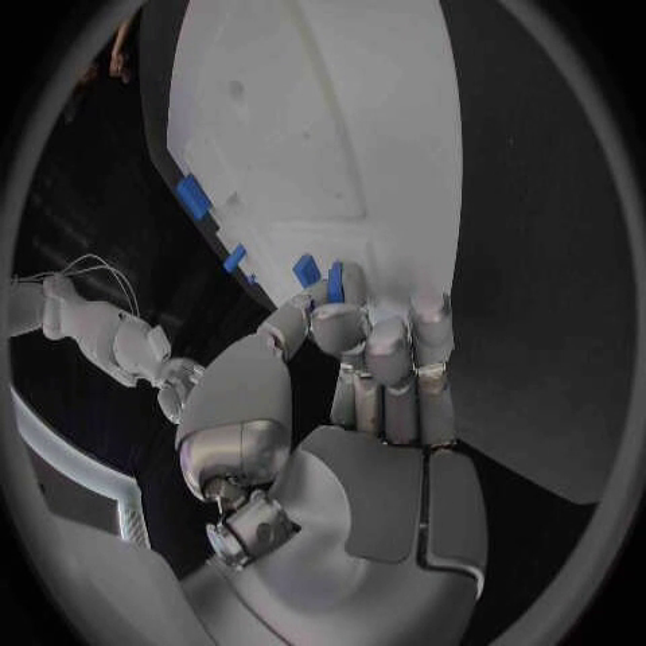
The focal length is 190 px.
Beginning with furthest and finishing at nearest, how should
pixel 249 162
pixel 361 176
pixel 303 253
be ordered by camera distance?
pixel 303 253, pixel 249 162, pixel 361 176

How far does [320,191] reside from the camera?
9.2 centimetres

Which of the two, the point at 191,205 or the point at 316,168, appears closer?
the point at 316,168

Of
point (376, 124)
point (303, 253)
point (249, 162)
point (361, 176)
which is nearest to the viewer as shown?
point (376, 124)

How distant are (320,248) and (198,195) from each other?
0.221 m

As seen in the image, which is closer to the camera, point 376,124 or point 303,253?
point 376,124

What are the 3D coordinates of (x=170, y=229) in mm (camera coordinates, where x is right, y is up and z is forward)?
(-555, 267, 468)

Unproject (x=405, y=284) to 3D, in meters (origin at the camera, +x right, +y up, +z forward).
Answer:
(0.050, 0.020, 0.109)

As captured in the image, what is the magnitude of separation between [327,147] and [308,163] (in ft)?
0.053

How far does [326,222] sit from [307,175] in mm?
29

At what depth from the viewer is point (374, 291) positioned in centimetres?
13.1

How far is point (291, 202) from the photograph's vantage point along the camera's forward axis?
116 millimetres

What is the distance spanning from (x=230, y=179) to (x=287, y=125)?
110 mm

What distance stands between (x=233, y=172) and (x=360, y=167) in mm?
129

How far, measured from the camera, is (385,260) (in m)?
0.106

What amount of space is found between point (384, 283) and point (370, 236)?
30 mm

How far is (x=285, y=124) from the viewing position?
0.070 meters

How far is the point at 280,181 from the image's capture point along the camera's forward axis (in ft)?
0.344

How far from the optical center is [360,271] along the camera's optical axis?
12.2 centimetres

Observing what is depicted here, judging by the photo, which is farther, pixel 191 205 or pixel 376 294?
pixel 191 205

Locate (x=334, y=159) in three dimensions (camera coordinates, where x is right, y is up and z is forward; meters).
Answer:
(0.004, 0.062, 0.072)

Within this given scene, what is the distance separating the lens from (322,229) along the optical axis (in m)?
0.119

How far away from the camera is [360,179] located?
0.079 meters
